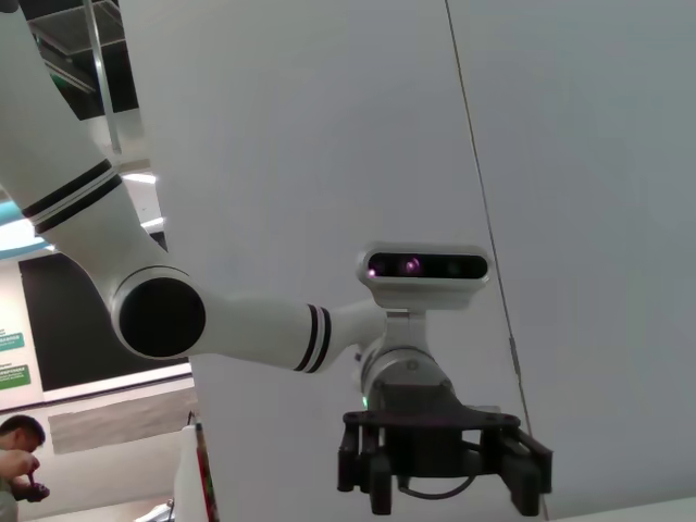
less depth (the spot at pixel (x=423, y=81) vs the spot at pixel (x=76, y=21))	The spot at pixel (x=423, y=81).
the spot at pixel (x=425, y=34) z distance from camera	75 cm.
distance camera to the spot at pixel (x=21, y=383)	499 cm.
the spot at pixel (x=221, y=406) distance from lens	77 cm.
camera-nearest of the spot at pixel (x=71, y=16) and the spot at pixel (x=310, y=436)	The spot at pixel (x=310, y=436).
